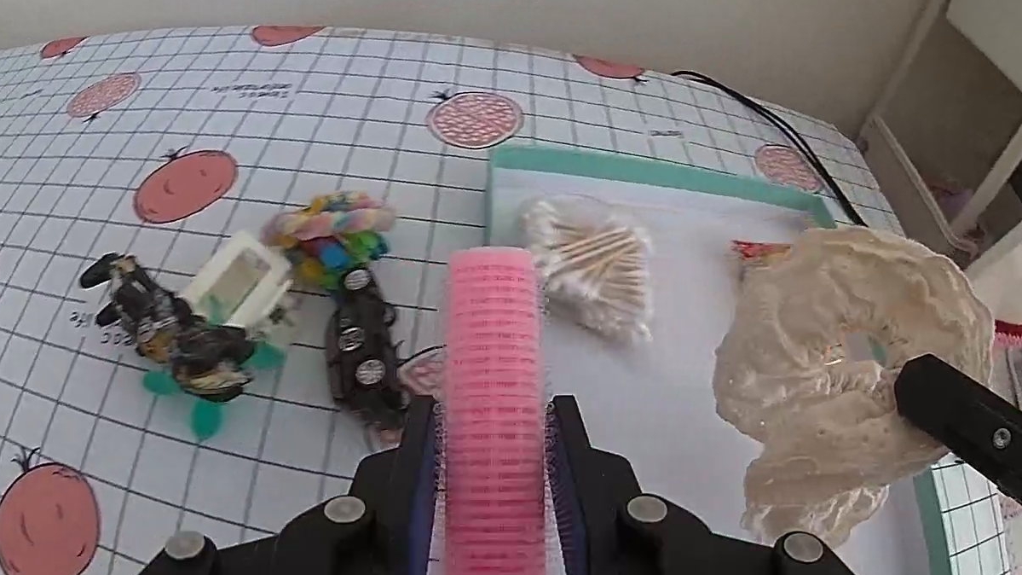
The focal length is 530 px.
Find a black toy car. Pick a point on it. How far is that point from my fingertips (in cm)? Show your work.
Where the fingertips would meet: at (486, 415), depth ≈ 13.1 cm
Black toy car: at (360, 351), depth ≈ 20.0 cm
Forward = object depth − fingertip depth = 20.0 − 13.1 = 6.9 cm
Right of the fingertips ≈ -5.0 cm
Down from the fingertips ≈ -0.6 cm
Straight-line distance = √(forward² + right² + down²) = √(6.9² + (-5.0)² + (-0.6)²) = 8.5 cm
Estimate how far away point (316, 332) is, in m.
0.238
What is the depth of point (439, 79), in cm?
38.3
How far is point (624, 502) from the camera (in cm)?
8.2
